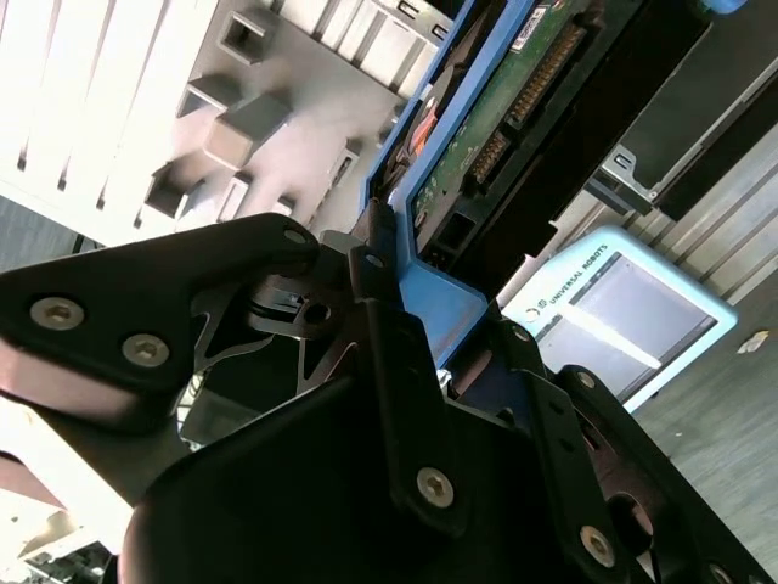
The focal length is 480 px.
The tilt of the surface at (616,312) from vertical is 88 deg.
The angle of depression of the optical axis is 59 deg.
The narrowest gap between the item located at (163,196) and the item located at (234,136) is 9.7 centimetres.
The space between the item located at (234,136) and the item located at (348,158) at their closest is 5.4 centimetres.
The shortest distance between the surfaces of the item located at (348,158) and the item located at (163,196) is 12.4 centimetres.
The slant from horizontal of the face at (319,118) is 3 deg.
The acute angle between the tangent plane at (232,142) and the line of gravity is 85 deg.
